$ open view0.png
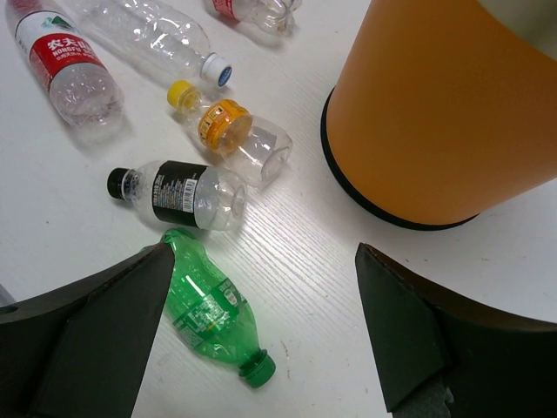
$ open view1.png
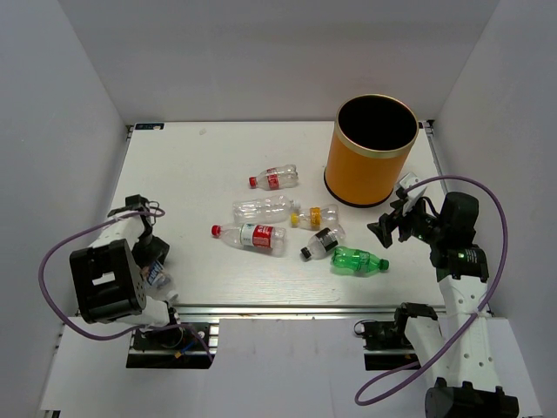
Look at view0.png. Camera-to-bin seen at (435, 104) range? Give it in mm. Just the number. 224
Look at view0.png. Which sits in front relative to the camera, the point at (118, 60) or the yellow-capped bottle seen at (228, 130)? yellow-capped bottle seen at (228, 130)
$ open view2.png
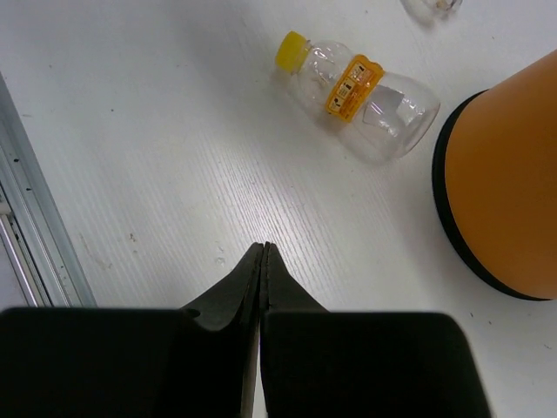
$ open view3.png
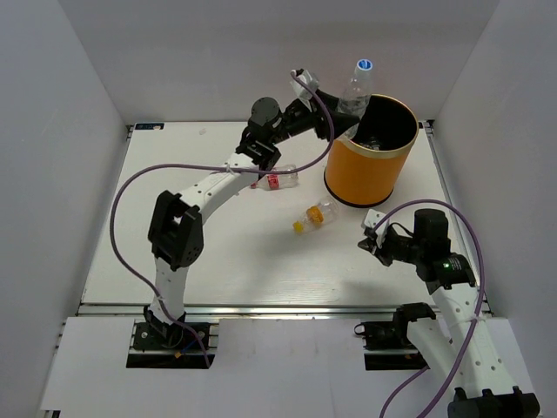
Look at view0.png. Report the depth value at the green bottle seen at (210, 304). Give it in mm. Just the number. 285
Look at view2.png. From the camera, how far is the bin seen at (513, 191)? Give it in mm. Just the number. 260
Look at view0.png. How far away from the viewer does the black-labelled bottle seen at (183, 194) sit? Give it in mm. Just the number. 304
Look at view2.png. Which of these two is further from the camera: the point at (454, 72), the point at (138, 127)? point at (454, 72)
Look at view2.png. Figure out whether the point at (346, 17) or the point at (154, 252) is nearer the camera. point at (154, 252)
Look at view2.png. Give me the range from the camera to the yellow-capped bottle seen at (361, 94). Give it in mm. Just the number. 281
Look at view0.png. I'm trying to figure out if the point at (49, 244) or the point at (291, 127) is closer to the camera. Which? point at (49, 244)
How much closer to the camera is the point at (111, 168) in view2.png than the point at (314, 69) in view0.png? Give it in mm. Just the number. 154
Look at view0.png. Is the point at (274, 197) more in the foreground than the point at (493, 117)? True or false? False.
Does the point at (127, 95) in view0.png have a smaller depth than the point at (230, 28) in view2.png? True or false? False.
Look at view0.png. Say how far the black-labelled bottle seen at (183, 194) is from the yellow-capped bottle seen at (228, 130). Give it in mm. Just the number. 82
